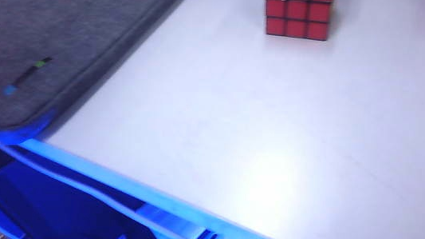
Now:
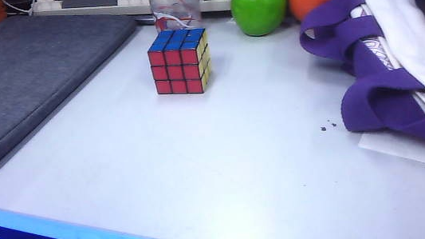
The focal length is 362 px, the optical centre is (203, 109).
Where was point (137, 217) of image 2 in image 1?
[249, 204]
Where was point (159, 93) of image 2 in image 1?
[267, 32]
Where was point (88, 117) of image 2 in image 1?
[180, 53]
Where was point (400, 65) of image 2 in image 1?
out of view
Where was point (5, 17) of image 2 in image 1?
out of view
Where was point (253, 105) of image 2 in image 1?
[397, 69]
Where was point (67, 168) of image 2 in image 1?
[159, 118]
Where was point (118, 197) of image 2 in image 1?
[223, 170]
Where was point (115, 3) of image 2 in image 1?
out of view
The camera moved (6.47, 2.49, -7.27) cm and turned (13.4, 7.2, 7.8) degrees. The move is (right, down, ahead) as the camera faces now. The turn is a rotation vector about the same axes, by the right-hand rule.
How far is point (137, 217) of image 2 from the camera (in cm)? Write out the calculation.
Same point in image 1: (249, 204)
Lens distortion: small
Corrected for the turn = (249, 204) rotated by (-13.4, -7.2, -7.8) degrees = (225, 296)
Parallax in x = 225 - 137 = 88 px
Pixels from centre = 225 - 203 = 22 px
Depth = (focal length * move right - pixels from centre * move ahead) / parallax = (362 * 6.47 - 22 * (-7.27)) / 88 = (2342.14 - (-159.94)) / 88 = 2502.08 / 88 = 28.4 cm
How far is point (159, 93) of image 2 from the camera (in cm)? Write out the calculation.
Same point in image 1: (267, 32)
Lens distortion: small
Corrected for the turn = (267, 32) rotated by (-13.4, -7.2, -7.8) degrees = (215, 113)
Parallax in x = 215 - 159 = 56 px
Pixels from centre = 215 - 203 = 12 px
Depth = (focal length * move right - pixels from centre * move ahead) / parallax = (362 * 6.47 - 12 * (-7.27)) / 56 = (2342.14 - (-87.24)) / 56 = 2429.38 / 56 = 43.4 cm
